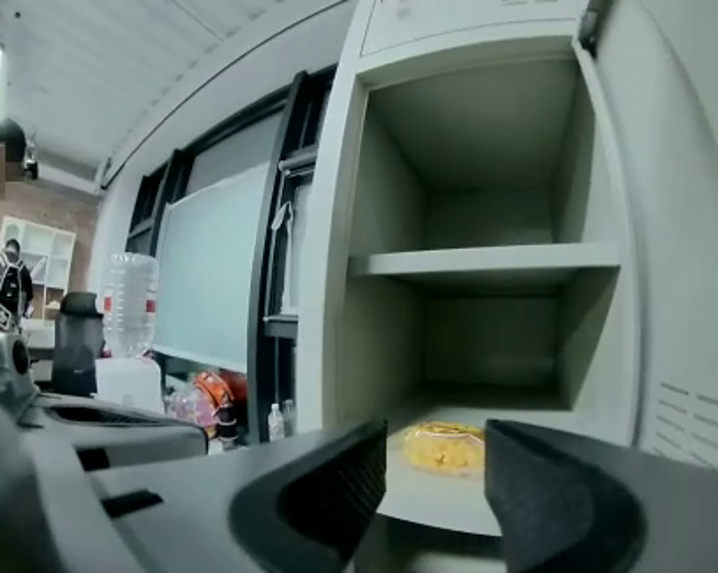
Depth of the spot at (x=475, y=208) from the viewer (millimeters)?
Close to 562 mm.

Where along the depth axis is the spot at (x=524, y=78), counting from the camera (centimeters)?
Roughly 22.2 cm from the viewpoint.

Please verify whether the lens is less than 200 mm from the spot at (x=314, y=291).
no

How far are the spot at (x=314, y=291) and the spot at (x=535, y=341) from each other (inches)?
It comes to 18.6 in.

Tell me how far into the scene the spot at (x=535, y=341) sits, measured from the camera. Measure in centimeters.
It's roughly 46.8 cm from the lens.

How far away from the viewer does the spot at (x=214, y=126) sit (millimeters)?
2074 mm or so.

